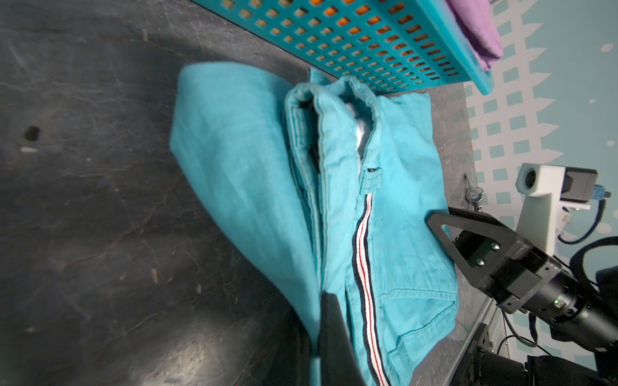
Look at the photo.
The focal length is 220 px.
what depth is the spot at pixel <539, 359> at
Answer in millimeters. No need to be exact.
By my estimate, the spot at pixel <539, 359> is 324 millimetres from the camera.
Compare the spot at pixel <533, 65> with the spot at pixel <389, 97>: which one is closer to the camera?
Between the spot at pixel <533, 65> and the spot at pixel <389, 97>, the one closer to the camera is the spot at pixel <389, 97>.
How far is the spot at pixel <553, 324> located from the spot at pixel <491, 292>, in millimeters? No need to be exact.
The segment joining the spot at pixel <553, 324> and the spot at pixel <491, 292> has a length of 69 millimetres.
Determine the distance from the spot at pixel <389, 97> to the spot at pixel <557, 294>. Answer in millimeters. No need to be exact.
distance from the spot at pixel <389, 97> to the spot at pixel <557, 294> is roughly 251 millimetres
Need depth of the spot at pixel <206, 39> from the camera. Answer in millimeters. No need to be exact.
The spot at pixel <206, 39> has a depth from the camera of 134 millimetres.
